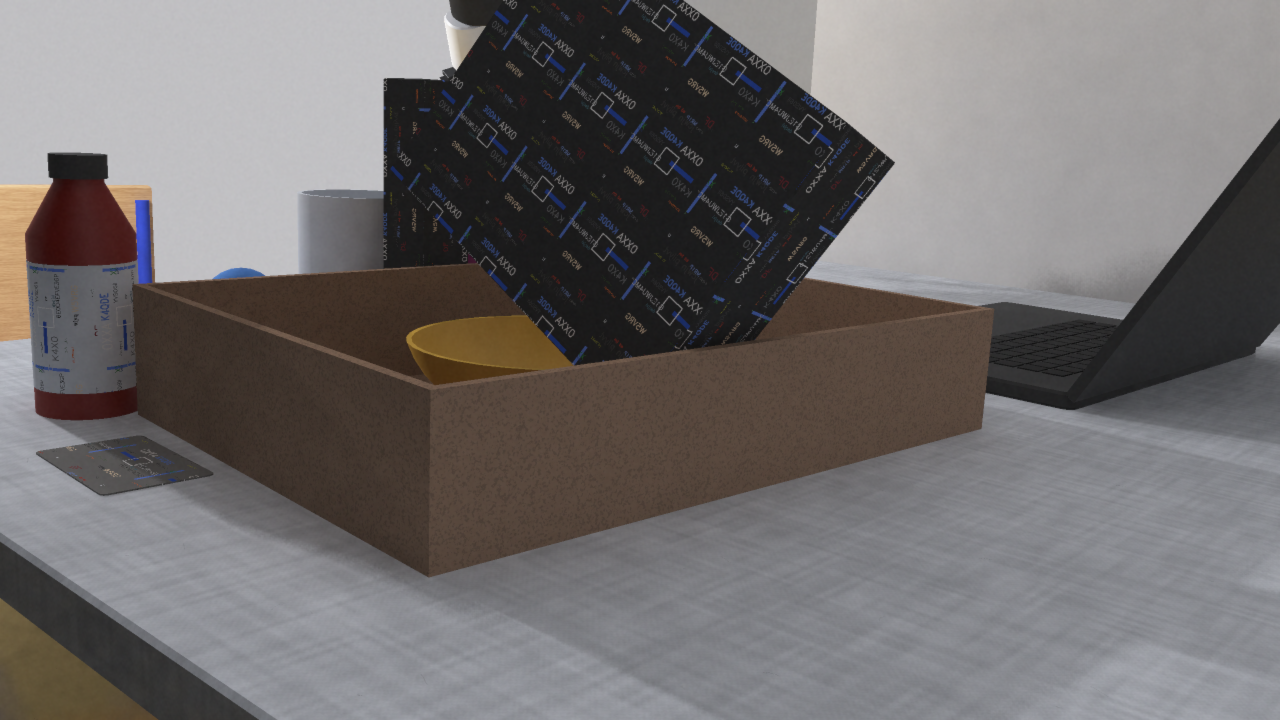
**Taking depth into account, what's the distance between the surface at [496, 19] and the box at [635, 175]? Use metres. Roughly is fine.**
0.14m

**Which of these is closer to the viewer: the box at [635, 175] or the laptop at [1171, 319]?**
the box

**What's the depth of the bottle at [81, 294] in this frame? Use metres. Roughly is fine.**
0.64m

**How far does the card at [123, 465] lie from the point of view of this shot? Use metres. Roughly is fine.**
0.58m

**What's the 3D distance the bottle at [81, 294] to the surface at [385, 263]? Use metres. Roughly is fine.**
0.22m

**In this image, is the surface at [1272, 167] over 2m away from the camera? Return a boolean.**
false

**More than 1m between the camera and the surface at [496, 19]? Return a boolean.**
false

